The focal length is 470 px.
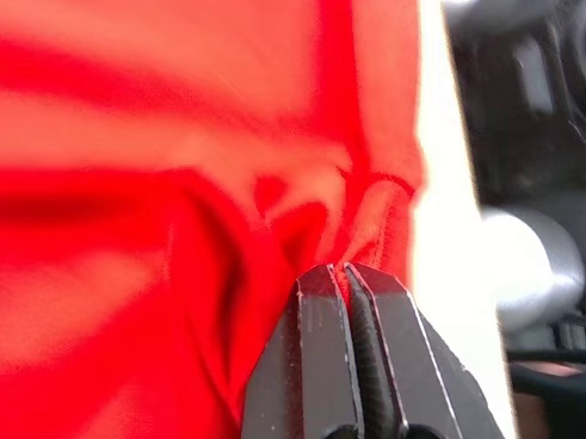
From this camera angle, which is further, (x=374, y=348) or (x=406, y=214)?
(x=406, y=214)

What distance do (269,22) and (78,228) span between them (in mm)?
82

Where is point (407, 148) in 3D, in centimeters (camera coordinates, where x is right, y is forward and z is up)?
(3.0, 12.3, 1.8)

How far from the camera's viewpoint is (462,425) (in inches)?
2.33

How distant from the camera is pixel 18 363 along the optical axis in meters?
0.081

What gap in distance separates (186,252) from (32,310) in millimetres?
30

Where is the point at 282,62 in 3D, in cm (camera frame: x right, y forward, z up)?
(-0.3, 13.3, 4.4)

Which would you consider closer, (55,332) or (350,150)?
(55,332)

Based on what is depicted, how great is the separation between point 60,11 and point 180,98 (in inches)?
1.30

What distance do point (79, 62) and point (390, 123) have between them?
0.254 ft

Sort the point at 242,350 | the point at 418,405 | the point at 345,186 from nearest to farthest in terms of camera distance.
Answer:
the point at 418,405
the point at 242,350
the point at 345,186

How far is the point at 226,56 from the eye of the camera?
0.126 meters

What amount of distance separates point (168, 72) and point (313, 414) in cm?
8.8

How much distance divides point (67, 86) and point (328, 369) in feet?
0.284

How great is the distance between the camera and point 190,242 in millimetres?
93

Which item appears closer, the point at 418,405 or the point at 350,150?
the point at 418,405

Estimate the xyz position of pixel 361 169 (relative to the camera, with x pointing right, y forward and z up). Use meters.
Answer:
(0.017, 0.119, 0.012)

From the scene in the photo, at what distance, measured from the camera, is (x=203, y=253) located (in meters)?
0.091

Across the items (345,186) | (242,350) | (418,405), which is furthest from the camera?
(345,186)

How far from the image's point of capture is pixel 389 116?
128 mm

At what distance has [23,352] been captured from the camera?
8.2cm

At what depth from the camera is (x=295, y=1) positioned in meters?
0.141

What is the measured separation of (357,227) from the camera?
0.103 meters
